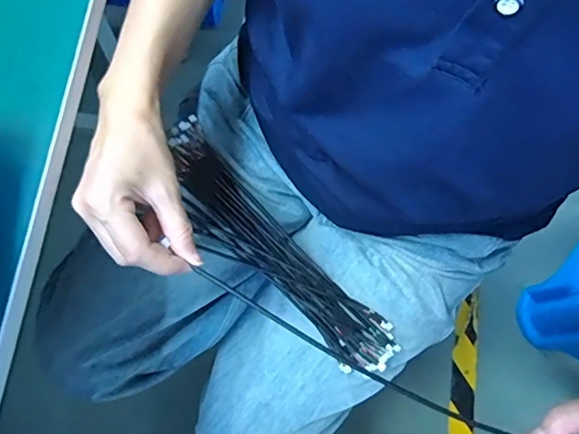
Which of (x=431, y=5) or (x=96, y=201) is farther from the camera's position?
(x=96, y=201)

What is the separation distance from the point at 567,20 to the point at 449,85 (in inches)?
2.43

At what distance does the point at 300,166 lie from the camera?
0.455 meters

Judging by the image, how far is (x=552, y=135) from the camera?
0.277 meters

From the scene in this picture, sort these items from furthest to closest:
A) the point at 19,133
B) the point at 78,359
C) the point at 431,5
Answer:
the point at 78,359
the point at 19,133
the point at 431,5

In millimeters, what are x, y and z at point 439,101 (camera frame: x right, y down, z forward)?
(80, -62, 289)

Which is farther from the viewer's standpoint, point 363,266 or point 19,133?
point 363,266

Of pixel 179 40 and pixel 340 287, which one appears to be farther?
pixel 340 287

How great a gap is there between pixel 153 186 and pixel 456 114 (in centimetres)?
18.1

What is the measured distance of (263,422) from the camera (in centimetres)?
50.4

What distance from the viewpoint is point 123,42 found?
0.346 meters

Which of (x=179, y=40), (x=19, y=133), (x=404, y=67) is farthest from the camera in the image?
(x=179, y=40)

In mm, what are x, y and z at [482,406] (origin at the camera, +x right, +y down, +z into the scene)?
(330, 325, 928)

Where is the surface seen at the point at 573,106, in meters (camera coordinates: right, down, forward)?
(0.135, -0.053, 0.260)

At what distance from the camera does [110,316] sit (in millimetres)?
460

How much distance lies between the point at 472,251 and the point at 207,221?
0.244 m

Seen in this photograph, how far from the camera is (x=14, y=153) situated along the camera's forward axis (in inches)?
12.25

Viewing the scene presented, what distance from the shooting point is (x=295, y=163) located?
46.4cm

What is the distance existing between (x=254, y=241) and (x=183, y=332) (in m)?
0.113

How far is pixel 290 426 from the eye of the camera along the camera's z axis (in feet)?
1.657

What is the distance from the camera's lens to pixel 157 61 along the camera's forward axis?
13.43 inches

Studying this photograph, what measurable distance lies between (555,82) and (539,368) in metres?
0.792

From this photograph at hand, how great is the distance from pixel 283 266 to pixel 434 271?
141 mm
